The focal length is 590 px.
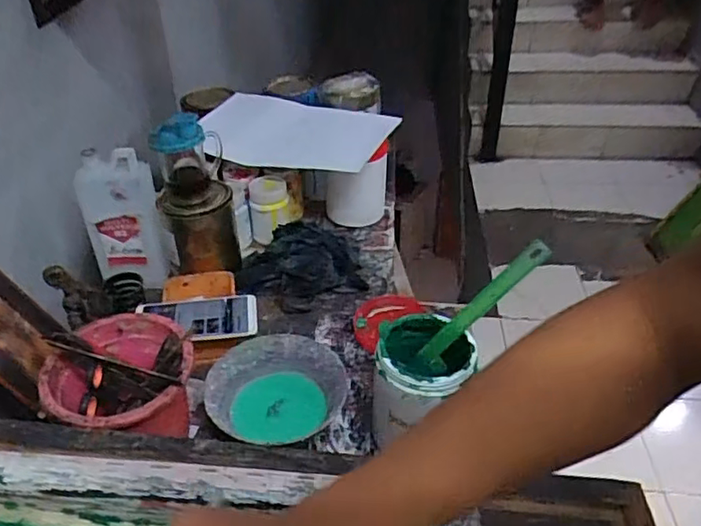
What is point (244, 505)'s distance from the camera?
406mm

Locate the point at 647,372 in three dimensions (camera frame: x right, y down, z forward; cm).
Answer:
(15.5, 5.8, 32.6)

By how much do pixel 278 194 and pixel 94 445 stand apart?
0.547 m

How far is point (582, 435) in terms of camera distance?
0.337m

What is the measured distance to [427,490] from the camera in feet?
1.024

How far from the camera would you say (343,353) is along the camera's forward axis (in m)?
0.788

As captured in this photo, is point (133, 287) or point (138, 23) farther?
point (138, 23)

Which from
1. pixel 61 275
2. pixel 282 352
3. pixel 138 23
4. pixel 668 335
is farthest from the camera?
pixel 138 23

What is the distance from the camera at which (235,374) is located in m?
0.696

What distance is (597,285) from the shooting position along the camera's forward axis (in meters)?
2.174

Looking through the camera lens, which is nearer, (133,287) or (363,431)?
(363,431)

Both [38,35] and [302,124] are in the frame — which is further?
[302,124]

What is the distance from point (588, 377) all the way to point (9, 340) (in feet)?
1.935

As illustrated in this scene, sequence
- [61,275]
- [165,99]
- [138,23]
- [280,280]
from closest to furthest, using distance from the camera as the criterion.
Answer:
1. [61,275]
2. [280,280]
3. [138,23]
4. [165,99]

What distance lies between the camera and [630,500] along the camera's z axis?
0.463m

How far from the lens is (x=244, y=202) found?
0.960 metres

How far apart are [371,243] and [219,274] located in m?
0.274

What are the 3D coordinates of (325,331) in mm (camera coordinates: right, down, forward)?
(-36, 96, 821)

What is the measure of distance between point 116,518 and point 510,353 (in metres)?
0.307

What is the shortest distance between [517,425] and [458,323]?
28.7 centimetres

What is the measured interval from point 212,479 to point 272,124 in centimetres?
81.3

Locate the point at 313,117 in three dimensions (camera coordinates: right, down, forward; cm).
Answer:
(-6.9, -26.7, 109.0)

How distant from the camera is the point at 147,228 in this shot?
83.5cm
